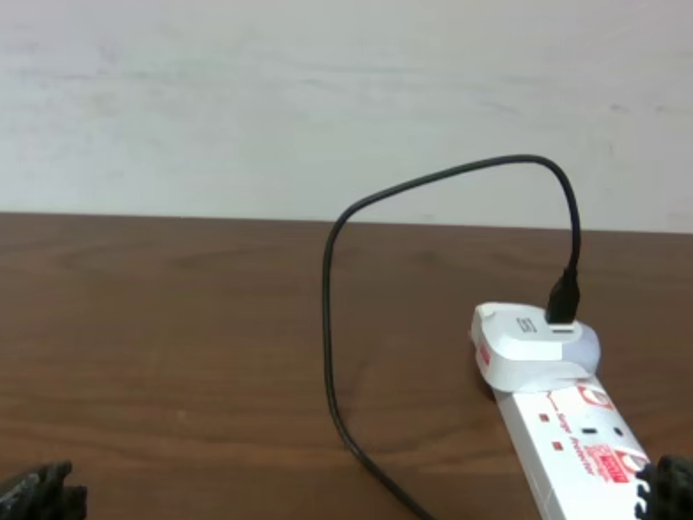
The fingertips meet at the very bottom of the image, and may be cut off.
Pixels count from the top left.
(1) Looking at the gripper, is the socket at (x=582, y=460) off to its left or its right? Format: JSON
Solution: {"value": "right"}
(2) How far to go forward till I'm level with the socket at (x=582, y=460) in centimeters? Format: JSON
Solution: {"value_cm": 16.0}
